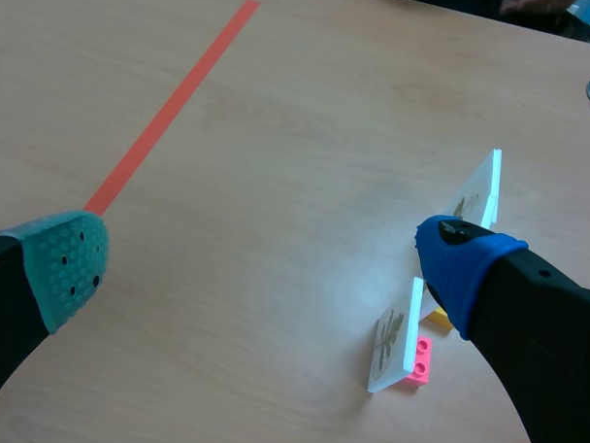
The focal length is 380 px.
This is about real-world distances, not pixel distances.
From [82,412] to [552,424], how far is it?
29.7cm

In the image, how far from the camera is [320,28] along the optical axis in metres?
0.49

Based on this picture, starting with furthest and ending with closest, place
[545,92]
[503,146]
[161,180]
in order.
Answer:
[545,92]
[503,146]
[161,180]

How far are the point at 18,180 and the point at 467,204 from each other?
1.317 ft

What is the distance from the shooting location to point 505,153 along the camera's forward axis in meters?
0.40

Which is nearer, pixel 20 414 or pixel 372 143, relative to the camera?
pixel 20 414

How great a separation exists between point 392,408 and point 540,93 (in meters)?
0.40

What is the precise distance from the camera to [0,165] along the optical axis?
0.37 m

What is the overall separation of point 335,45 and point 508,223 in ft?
0.97

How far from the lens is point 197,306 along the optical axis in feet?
1.01

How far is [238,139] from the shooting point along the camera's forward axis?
39.6cm

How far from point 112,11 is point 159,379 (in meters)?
0.47

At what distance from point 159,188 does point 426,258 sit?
1.006 ft

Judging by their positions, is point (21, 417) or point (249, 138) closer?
point (21, 417)

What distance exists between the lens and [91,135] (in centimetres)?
39.1

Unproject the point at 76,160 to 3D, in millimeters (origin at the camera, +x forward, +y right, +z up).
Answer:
(374, -217, 60)

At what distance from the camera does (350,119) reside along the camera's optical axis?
415 millimetres

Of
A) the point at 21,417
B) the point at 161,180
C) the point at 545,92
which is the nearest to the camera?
the point at 21,417

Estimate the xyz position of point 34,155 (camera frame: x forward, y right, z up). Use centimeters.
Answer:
(37.5, -26.0, 6.5)

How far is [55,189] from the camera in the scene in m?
0.36

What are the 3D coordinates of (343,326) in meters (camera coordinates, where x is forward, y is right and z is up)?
(0.304, 0.038, -0.084)

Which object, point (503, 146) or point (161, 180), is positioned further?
point (503, 146)

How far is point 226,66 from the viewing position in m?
0.45
